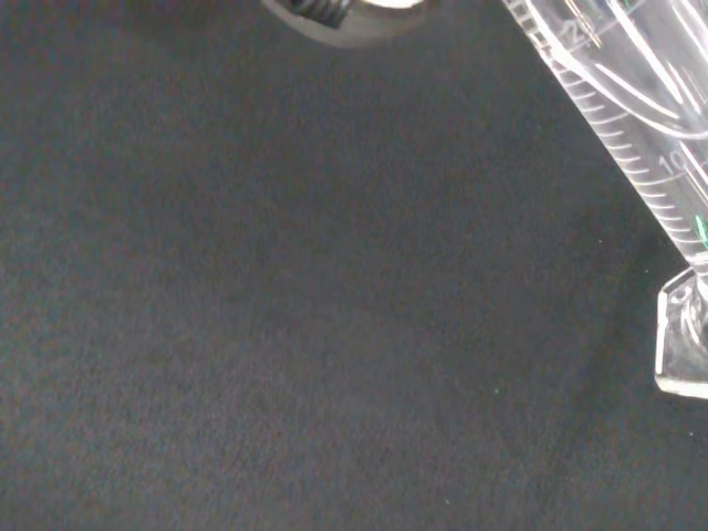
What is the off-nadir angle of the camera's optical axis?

approx. 2 degrees

